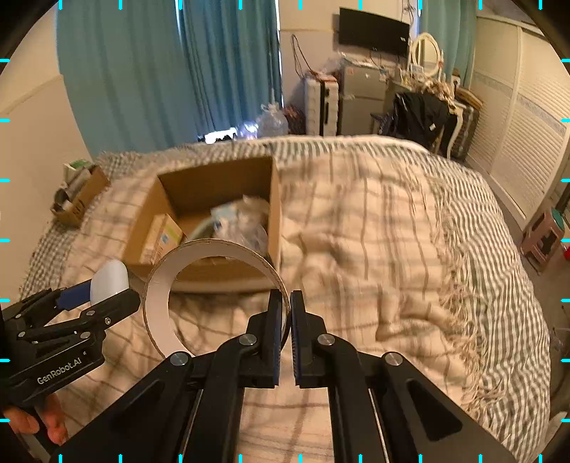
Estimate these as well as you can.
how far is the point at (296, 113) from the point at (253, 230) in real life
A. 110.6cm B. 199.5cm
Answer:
B. 199.5cm
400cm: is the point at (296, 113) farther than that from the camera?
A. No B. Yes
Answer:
A. No
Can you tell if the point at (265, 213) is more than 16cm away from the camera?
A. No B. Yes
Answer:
B. Yes
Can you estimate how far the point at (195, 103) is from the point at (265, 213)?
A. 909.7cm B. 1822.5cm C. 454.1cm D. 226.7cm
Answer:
D. 226.7cm
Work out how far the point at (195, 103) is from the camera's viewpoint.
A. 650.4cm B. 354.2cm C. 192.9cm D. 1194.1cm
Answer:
C. 192.9cm
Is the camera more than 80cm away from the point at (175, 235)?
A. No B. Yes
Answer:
A. No
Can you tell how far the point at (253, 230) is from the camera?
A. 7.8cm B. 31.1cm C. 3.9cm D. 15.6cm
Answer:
B. 31.1cm
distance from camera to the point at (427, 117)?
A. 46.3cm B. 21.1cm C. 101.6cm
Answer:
C. 101.6cm
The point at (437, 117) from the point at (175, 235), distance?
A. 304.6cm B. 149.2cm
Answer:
B. 149.2cm
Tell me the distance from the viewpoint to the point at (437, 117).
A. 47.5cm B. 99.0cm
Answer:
B. 99.0cm
